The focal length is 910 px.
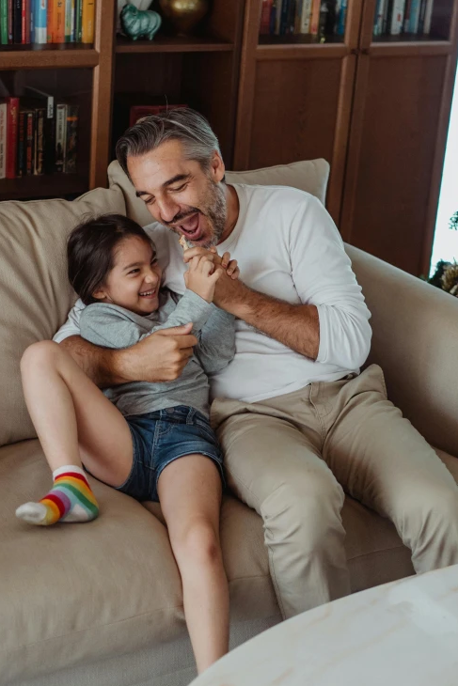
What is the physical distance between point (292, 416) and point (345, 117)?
1455mm

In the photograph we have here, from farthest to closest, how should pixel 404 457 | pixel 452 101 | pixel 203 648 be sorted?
pixel 452 101 > pixel 404 457 > pixel 203 648

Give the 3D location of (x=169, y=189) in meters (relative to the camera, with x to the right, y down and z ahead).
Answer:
(-0.13, -0.33, 1.93)

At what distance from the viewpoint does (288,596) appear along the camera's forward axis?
161 cm

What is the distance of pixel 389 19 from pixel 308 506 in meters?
2.08

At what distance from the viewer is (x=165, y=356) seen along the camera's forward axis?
5.80 feet

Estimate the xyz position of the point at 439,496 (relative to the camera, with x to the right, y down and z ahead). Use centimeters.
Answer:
(38, 28, 165)

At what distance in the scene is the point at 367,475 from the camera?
1.77m

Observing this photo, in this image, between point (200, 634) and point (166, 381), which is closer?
point (200, 634)

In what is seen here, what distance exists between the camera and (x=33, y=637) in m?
1.44

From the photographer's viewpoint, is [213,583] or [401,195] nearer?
[213,583]

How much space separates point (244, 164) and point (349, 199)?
0.47 meters

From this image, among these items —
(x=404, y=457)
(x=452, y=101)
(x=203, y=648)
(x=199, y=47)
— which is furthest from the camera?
(x=452, y=101)

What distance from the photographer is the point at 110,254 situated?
189 centimetres

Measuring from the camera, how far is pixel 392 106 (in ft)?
10.2

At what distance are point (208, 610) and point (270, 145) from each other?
1795 mm

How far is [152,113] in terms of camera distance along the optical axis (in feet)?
9.26

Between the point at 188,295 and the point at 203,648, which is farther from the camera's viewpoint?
the point at 188,295

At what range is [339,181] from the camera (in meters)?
3.09

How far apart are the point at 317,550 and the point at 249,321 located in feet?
1.74

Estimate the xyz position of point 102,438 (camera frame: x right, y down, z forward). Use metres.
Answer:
(-0.24, 0.18, 1.74)

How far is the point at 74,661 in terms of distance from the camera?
1.49 meters

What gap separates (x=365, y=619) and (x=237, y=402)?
0.79 meters
